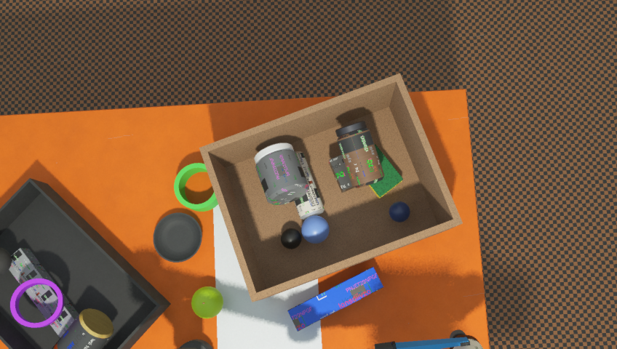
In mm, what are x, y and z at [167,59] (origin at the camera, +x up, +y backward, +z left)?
(431, -2219, 526)

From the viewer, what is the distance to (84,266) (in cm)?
125.0

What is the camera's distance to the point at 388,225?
4.032 ft

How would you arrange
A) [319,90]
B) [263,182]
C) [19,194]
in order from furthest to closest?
[319,90] → [19,194] → [263,182]

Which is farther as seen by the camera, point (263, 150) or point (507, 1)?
point (507, 1)

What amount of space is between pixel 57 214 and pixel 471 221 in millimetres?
875

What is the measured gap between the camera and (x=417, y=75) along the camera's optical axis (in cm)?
215.6

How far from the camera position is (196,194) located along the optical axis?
126.6 centimetres

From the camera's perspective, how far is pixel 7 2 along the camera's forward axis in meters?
2.29

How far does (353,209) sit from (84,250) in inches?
22.64

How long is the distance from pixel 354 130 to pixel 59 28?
1614 mm

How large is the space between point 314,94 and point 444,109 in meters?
0.95

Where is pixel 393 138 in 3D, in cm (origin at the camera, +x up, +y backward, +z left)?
(7.6, -125.9, -18.0)

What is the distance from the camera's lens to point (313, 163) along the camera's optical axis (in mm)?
1260

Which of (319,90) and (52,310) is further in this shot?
(319,90)

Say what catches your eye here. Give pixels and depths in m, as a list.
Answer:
- ball [315,229]: 1.179 m
- bowl [177,237]: 1.248 m

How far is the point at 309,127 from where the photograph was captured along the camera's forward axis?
1.20m

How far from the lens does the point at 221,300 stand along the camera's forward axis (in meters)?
1.19
